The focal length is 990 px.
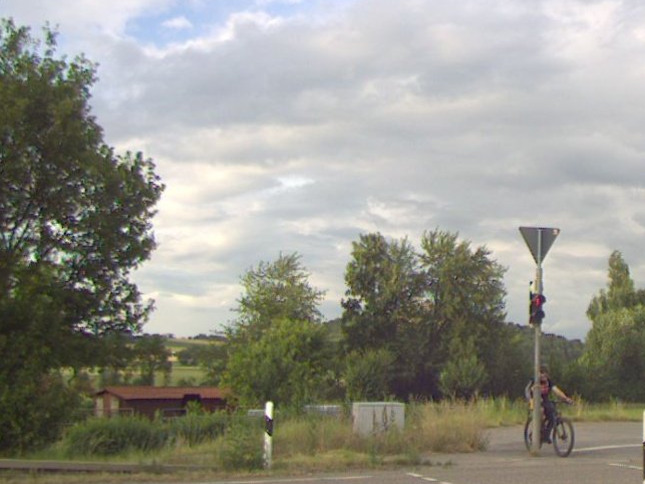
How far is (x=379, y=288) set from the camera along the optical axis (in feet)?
257

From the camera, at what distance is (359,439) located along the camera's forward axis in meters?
18.6

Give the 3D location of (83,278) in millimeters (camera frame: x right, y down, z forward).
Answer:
(-4276, 684, 18853)

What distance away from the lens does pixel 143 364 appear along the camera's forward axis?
69.4 m

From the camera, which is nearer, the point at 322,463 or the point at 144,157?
the point at 322,463

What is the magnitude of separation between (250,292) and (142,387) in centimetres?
1428

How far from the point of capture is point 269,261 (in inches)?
3022

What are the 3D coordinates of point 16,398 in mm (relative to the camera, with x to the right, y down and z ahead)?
(-4897, 2480, 16743)

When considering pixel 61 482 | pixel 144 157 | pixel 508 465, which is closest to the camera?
pixel 61 482

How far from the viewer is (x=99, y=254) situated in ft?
58.8

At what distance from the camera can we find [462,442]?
19140 mm

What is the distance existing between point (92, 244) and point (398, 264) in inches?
2443

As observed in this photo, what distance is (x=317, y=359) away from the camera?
48.6 meters

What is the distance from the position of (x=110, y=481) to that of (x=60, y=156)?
583cm

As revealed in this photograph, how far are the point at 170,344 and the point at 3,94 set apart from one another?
180ft

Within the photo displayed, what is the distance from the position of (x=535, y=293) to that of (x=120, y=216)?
7.82 m

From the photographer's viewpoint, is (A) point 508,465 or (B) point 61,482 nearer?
(B) point 61,482

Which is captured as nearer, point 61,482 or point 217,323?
point 61,482

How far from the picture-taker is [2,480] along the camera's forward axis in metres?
13.1

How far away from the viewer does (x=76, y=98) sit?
16.2 metres

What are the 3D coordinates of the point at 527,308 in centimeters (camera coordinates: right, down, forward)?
(403, 125, 1896)

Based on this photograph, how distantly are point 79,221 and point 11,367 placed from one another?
2.59 meters

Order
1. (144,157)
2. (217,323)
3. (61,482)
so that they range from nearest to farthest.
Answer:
1. (61,482)
2. (144,157)
3. (217,323)
